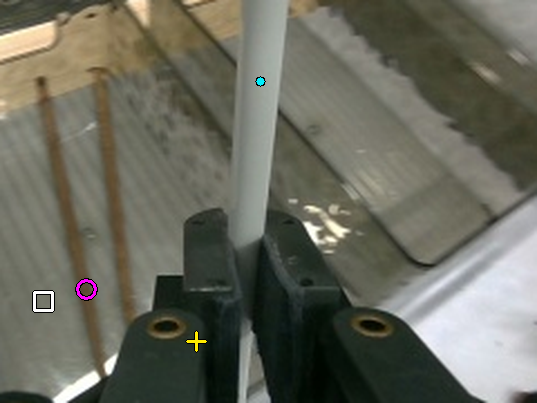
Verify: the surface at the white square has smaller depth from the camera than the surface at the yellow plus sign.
no
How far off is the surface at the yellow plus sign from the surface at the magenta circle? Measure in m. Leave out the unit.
0.219
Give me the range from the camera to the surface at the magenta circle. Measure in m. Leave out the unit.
0.262
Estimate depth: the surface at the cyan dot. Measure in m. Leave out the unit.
0.077
